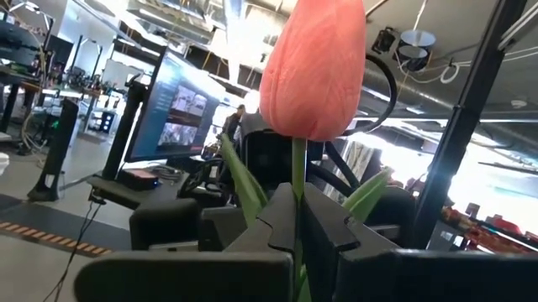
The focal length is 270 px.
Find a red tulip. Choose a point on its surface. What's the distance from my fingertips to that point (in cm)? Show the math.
Where the fingertips would meet: pixel (296, 201), depth ~ 11.0 cm
Red tulip: pixel (314, 70), depth ~ 8.4 cm
Forward = object depth - fingertip depth = 8.4 - 11.0 = -2.6 cm
Right of the fingertips ~ 0.3 cm
Down from the fingertips ~ -4.5 cm
Straight-line distance = sqrt(forward**2 + right**2 + down**2) = sqrt((-2.6)**2 + 0.3**2 + (-4.5)**2) = 5.2 cm
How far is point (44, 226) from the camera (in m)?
2.176
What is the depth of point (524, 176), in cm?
417.7
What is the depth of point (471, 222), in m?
3.337
